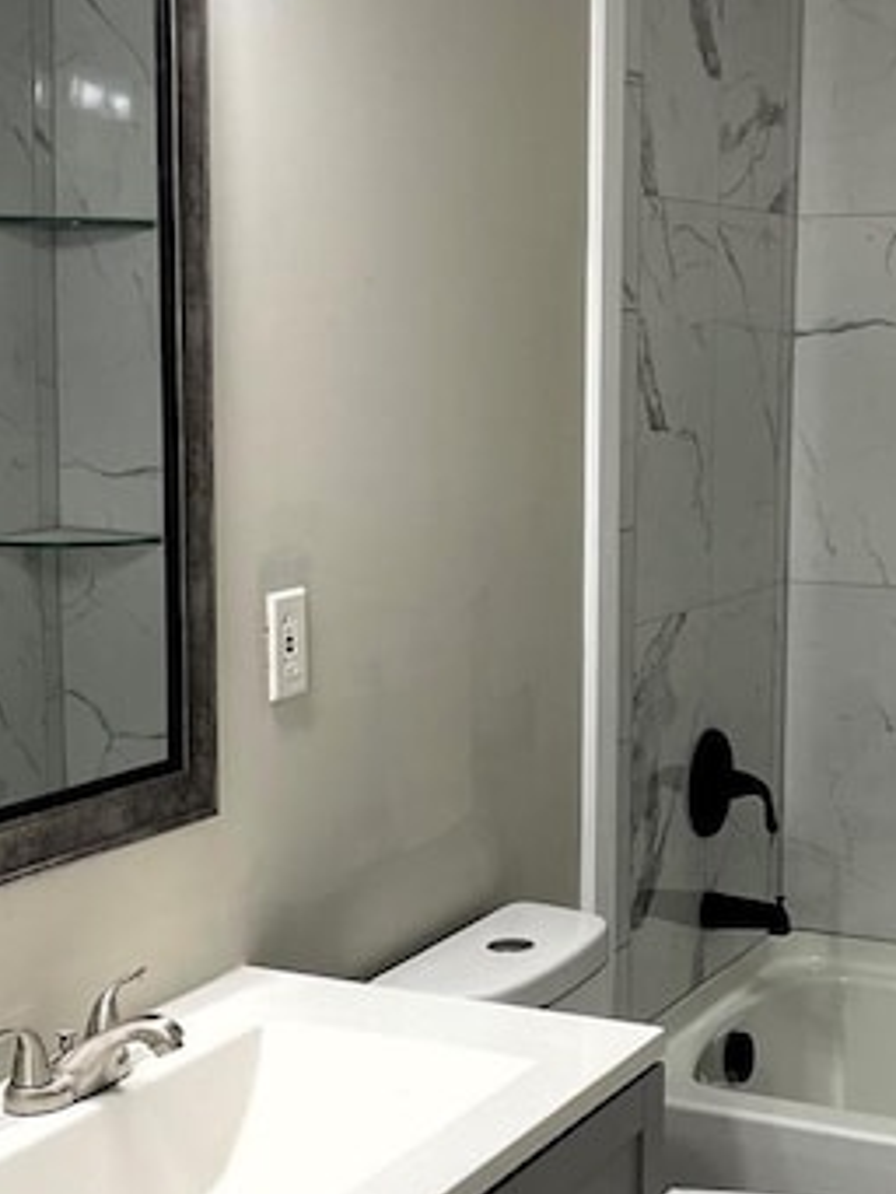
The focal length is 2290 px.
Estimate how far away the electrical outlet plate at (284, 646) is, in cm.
230.7
